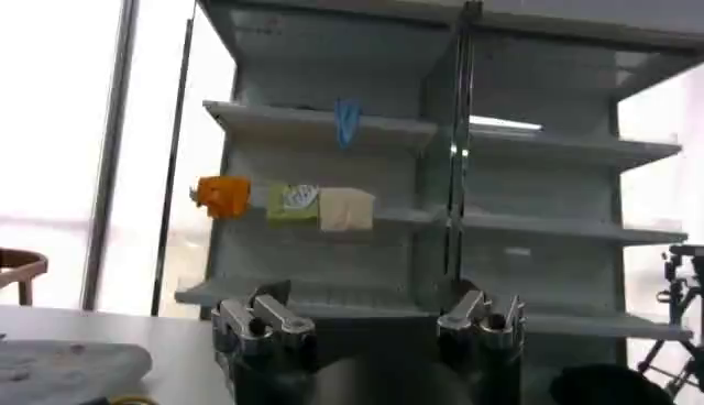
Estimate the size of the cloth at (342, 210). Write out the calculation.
Actual span ≈ 18.6 cm
Edges: (320, 210), (372, 210)
Span in pixels = 372 - 320 = 52 px
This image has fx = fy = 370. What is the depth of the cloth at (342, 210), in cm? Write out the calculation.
Distance = focal length × actual span / span in pixels = 370 × 18.6 / 52 = 132.3 cm
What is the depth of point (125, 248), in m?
1.886
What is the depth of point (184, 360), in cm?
53.8
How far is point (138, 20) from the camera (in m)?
1.965
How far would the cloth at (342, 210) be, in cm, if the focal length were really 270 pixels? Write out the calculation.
Distance = focal length × actual span / span in pixels = 270 × 18.6 / 52 = 96.6 cm
